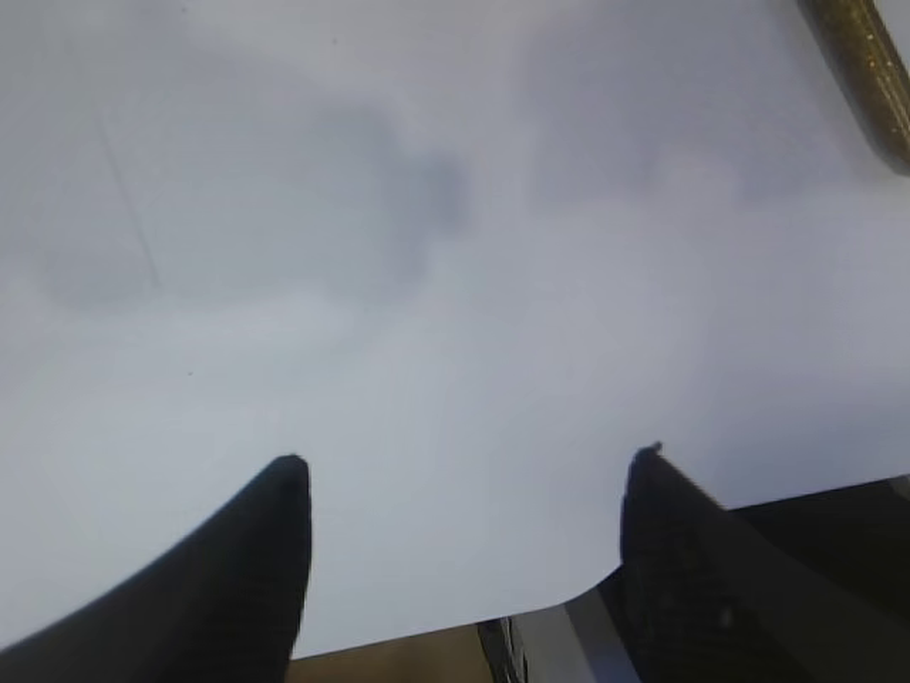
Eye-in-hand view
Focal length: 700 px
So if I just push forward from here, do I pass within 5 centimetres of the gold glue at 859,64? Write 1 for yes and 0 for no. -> 0
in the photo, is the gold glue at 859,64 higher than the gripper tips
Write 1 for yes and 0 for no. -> 1
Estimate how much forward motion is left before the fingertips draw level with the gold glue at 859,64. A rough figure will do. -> 11 centimetres
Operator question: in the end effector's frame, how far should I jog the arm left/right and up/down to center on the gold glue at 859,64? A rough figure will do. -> 11 centimetres right and 7 centimetres up
